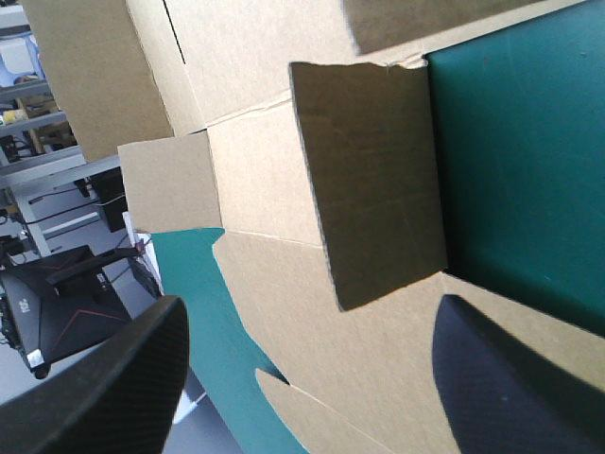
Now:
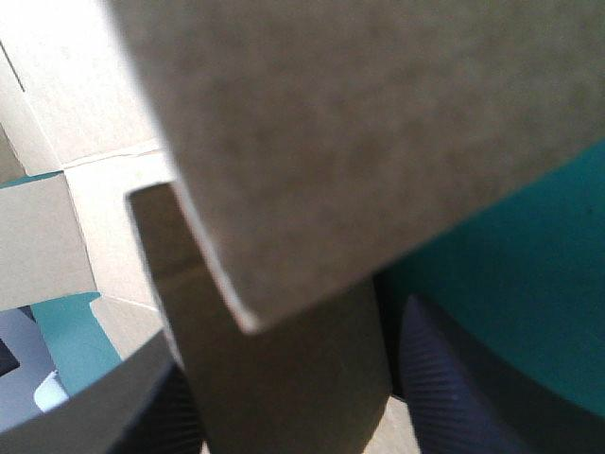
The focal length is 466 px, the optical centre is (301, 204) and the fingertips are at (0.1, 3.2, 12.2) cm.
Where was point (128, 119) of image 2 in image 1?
[264, 78]
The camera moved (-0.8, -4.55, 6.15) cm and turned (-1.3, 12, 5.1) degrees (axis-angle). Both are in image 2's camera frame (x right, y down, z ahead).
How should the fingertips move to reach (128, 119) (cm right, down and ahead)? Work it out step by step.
Same point in image 1: (264, 78)
Lens distortion: small
With the camera's turn undone = (264, 78) rotated by (1.3, -12, -5.1) degrees = (150, 69)
Parallax in y = 69 − 119 = -50 px
Pixels from centre = 69 − 204 = -135 px
Depth = (focal length × move down − pixels from centre × move ahead) / parallax = (466 × (-4.55) − (-135) × 6.15) / (-50) = (-2120.3 − (-830.25)) / (-50) = -1290.05 / (-50) = 25.8 cm
Right of the camera = (x − centre x) × depth / focal length = (128 − 301) × 25.8 / 466 = -9.6 cm
Down from the camera = (y − centre y) × depth / focal length = (119 − 204) × 25.8 / 466 = -4.7 cm
Offset = (right, down, depth) − fingertips = (-9.6, -4.7, 25.8) − (0.1, 3.2, 12.2) = (-9.7, -7.9, 13.6) cm
Would the fingertips close on that exact spot? no
